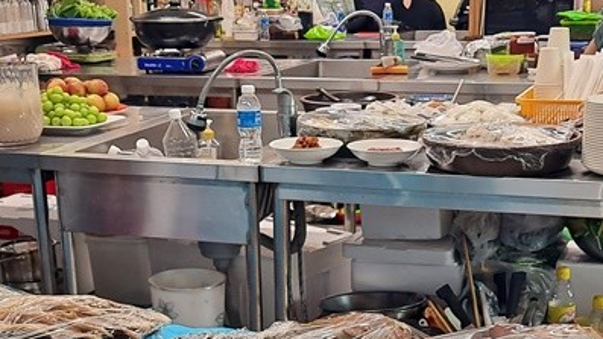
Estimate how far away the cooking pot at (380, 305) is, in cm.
251.5
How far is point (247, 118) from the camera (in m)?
2.47
